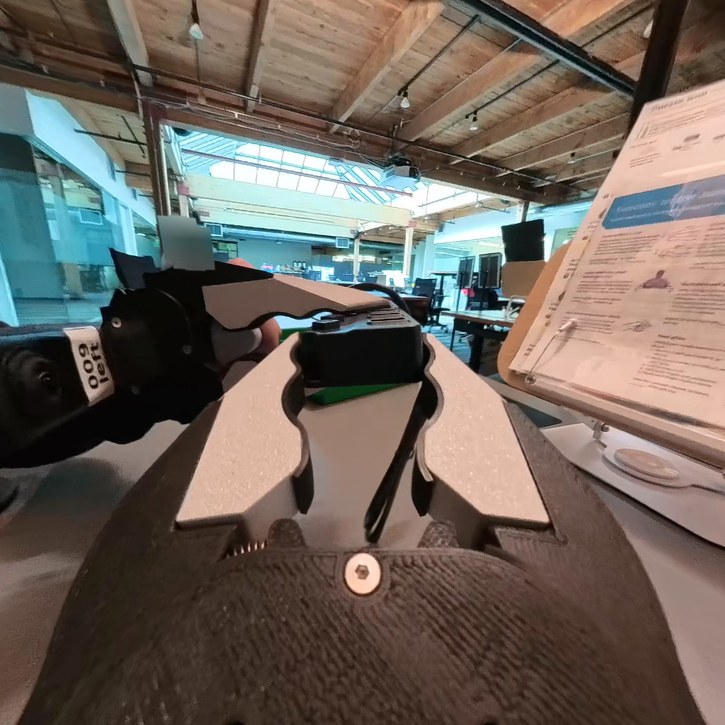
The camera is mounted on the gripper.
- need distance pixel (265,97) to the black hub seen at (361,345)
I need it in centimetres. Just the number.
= 588.2
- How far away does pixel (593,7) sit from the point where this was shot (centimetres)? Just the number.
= 261.7
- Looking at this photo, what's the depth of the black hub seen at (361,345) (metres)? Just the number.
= 0.113
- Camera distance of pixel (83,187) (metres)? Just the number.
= 4.879
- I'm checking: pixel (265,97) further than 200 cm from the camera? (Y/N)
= Y
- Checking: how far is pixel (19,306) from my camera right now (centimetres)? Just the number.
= 413.4
